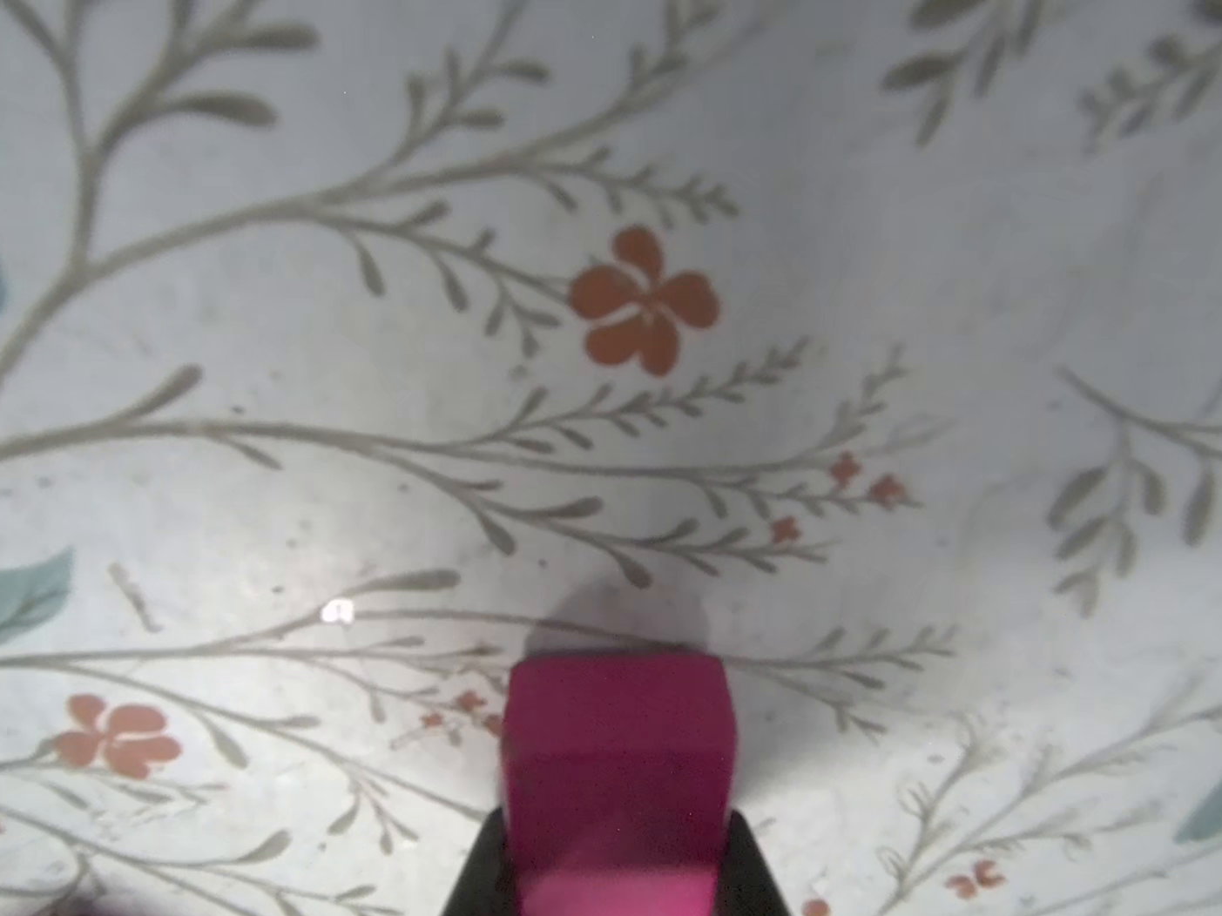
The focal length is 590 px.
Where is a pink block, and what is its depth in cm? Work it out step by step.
Pixel: (616, 724)
Edge pixels: (508, 835), (725, 830)
Apparent size = √((725 − 508)² + (835 − 830)²) = 217 px
Physical size ≈ 2.9 cm
Depth = focal length × physical size / apparent size = 590 × 2.9 / 217 = 7.9 cm
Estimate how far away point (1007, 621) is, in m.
0.089
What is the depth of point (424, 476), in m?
0.069
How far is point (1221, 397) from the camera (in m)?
0.075
